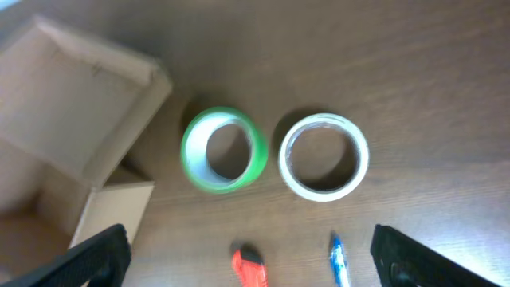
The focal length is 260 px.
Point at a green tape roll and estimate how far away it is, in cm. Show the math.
Pixel: (218, 116)
Edges: (189, 178), (254, 124)
Size in the image = √((254 - 189)² + (178 - 124)²) = 85 px
Real size ≈ 9.3 cm
Distance from the camera = focal length × real size / size in the image = 260 × 9.3 / 85 = 28.4 cm
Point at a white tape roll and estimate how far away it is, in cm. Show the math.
Pixel: (331, 120)
Edges: (298, 194), (348, 120)
Size in the image = √((348 - 298)² + (194 - 120)²) = 89 px
Real size ≈ 9.5 cm
Distance from the camera = focal length × real size / size in the image = 260 × 9.5 / 89 = 27.8 cm
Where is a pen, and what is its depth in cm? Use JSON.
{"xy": [339, 261], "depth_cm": 28.4}
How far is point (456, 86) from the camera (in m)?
0.271
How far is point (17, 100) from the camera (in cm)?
31.9
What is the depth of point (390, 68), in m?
0.289
